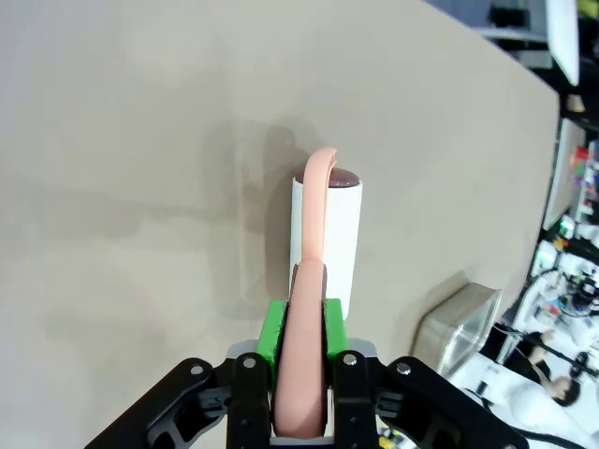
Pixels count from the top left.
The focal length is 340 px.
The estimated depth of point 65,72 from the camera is 0.12 meters.
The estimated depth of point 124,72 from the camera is 0.14 meters.
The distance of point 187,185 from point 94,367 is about 0.13 meters.
